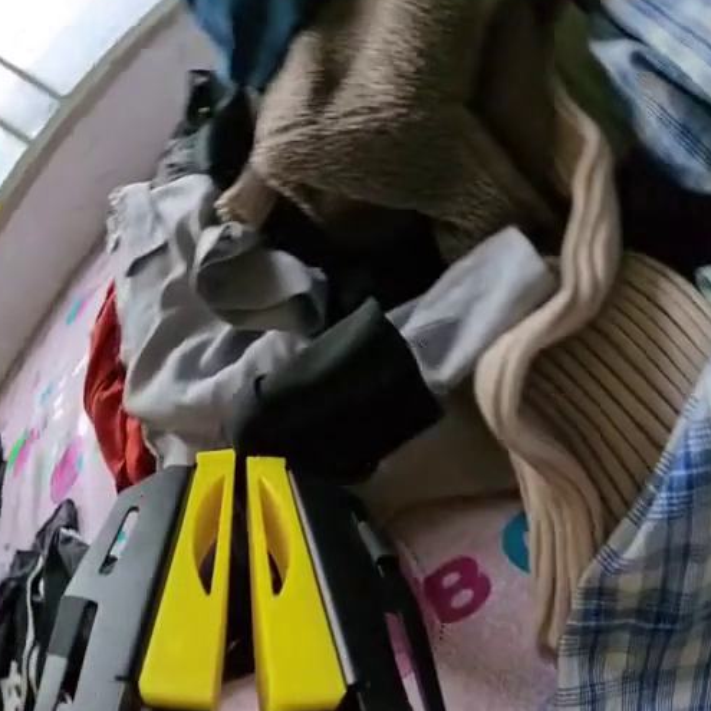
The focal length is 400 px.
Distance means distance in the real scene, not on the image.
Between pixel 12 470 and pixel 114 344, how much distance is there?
0.696m

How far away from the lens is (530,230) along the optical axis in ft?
0.734

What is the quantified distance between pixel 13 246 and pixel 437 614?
187.8cm

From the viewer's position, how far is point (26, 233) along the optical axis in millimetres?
1266

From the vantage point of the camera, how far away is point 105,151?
1302mm

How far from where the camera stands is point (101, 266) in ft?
3.895

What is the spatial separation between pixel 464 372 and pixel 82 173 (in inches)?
67.22

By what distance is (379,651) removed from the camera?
5.8 centimetres

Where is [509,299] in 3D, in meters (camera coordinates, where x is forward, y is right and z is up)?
(0.197, 0.075, 0.029)

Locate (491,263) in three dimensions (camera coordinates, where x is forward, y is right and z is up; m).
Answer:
(0.217, 0.074, 0.050)

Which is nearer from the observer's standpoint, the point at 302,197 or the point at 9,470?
the point at 302,197

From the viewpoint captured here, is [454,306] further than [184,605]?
Yes

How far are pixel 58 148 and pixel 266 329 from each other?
159.8 centimetres

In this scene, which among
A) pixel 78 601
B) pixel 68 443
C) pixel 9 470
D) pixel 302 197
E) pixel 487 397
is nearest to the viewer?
pixel 78 601

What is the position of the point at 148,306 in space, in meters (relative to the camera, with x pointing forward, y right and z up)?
(0.382, -0.209, 0.059)

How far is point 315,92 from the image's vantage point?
23.4 centimetres

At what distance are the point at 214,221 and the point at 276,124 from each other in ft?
0.384

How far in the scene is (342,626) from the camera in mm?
61

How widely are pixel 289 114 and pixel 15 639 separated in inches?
30.60

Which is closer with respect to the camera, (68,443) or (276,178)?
(276,178)

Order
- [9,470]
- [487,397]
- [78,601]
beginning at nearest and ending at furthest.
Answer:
1. [78,601]
2. [487,397]
3. [9,470]

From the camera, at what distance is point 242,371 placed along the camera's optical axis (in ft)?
0.947

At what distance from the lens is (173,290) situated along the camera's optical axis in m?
0.362
